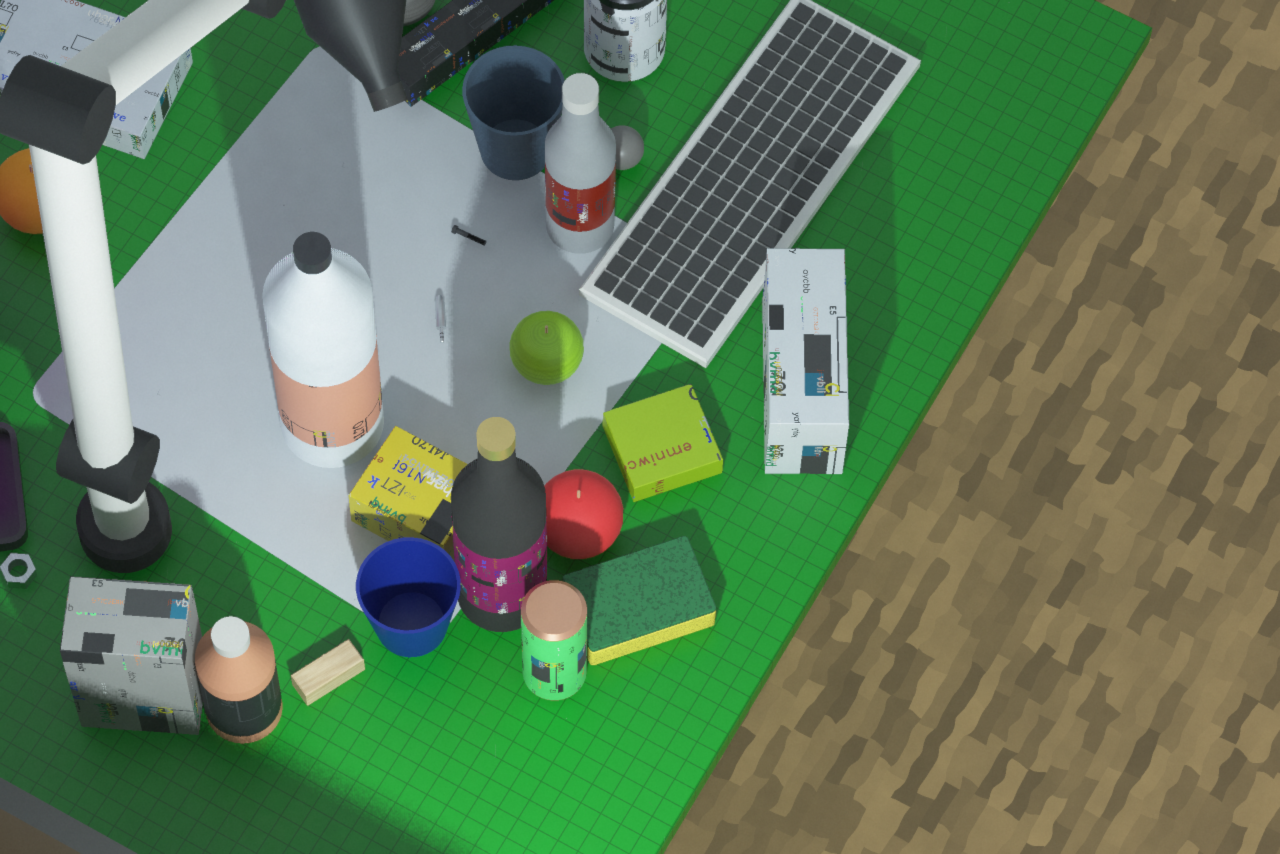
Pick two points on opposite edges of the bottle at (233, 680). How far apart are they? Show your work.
Physical span ≈ 6.2 cm
Opposite edges: (200, 687), (276, 672)
Span in pixels = √((276 - 200)² + (687 - 672)²) = 77 px
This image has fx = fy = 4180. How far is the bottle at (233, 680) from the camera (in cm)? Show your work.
Distance = focal length · physical span / span in pixels = 4180 · 6.2 / 77 = 336.6 cm
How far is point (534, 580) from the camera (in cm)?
341.1
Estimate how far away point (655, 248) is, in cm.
361.7
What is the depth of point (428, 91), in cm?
369.6
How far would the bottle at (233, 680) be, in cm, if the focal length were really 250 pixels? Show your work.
Distance = focal length · physical span / span in pixels = 250 · 6.2 / 77 = 20.1 cm
